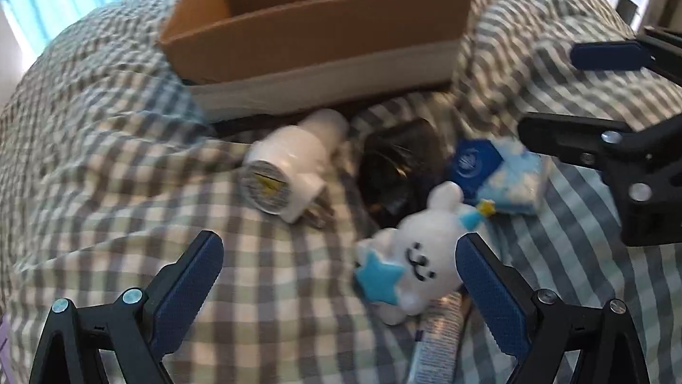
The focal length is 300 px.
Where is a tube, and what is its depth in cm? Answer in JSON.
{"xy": [434, 365], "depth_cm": 11.8}
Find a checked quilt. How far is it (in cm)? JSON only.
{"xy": [111, 159], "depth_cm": 14.9}
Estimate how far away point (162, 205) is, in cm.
14.7
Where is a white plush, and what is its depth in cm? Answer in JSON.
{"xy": [422, 260], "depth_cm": 12.5}
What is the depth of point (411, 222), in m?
0.137
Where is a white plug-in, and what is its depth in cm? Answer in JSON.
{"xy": [288, 167], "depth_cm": 15.2}
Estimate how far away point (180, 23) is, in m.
0.188
